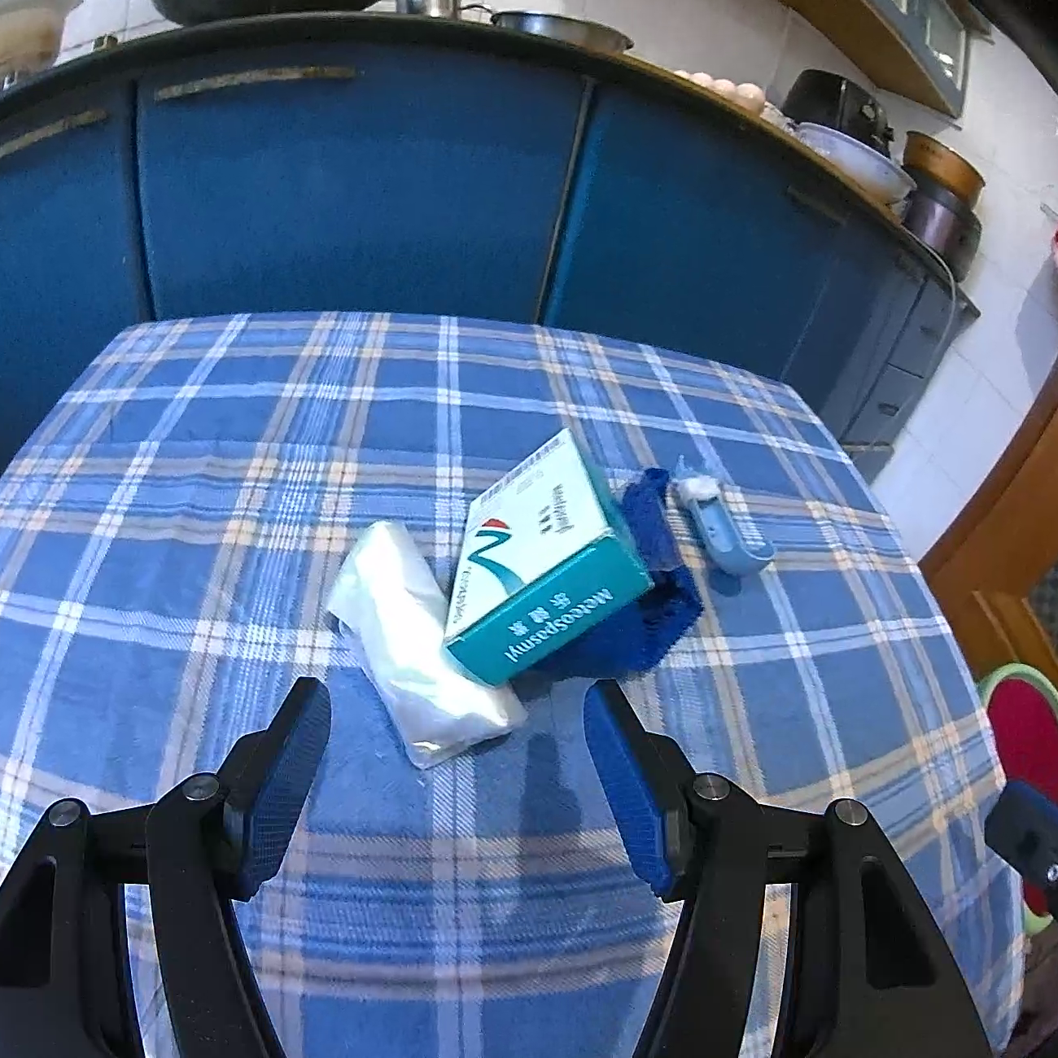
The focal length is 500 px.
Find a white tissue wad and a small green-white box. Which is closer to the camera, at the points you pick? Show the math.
White tissue wad: at (389, 604), depth ≈ 14.0 cm
Small green-white box: at (547, 560), depth ≈ 11.4 cm
Depths: 11.4 < 14.0
Answer: small green-white box
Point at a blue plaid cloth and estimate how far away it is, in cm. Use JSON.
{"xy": [127, 611], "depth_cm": 15.9}
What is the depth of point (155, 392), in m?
0.247
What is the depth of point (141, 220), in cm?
27.4
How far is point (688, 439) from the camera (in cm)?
27.3
